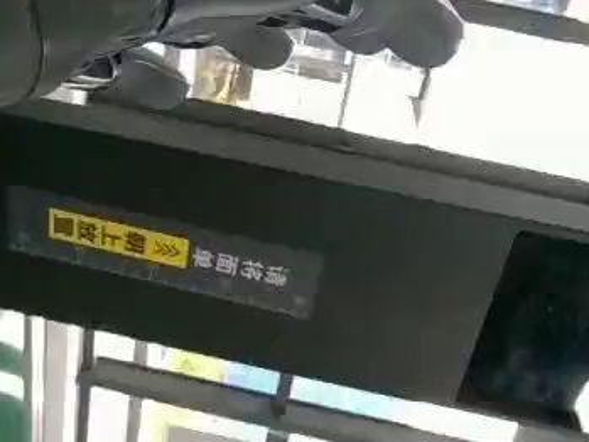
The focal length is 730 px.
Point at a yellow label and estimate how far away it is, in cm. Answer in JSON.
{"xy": [80, 230], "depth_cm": 47.7}
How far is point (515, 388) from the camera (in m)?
0.47
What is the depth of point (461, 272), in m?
0.45
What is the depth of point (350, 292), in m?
0.47
